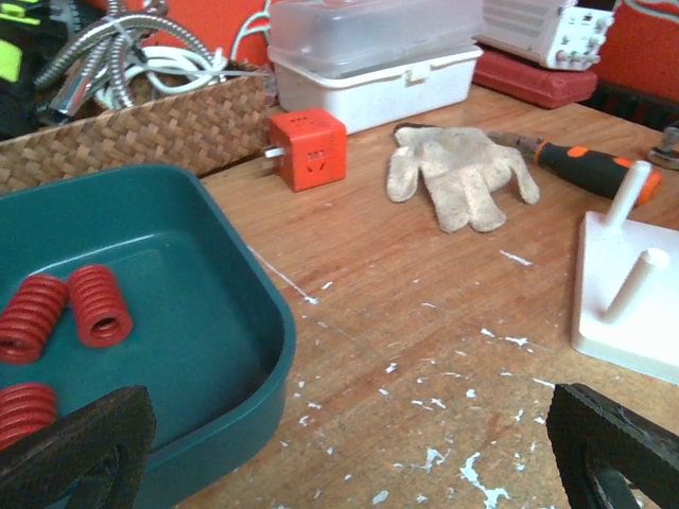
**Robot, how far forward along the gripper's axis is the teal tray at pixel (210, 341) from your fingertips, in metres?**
Around 0.15 metres to go.

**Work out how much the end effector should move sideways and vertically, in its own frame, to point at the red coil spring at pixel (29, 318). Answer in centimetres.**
To line the gripper up with the red coil spring at pixel (29, 318) in its own frame, it should move 20 centimetres left and 7 centimetres down.

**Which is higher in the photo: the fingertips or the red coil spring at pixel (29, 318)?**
The red coil spring at pixel (29, 318) is higher in the photo.

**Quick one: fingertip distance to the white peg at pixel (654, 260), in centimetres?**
22 centimetres, roughly.

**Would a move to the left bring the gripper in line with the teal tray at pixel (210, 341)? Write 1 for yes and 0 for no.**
1

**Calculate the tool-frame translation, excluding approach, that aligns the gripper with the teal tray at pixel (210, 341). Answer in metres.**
To line the gripper up with the teal tray at pixel (210, 341) in its own frame, it should move 0.09 metres left and 0.09 metres down.

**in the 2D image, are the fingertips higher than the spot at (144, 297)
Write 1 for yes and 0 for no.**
0.

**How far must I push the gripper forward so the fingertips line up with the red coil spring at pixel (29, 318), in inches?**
Roughly 5 inches ahead of the tips.

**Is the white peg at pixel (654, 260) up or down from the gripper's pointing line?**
In gripper coordinates, the vertical direction toward the white peg at pixel (654, 260) is down.

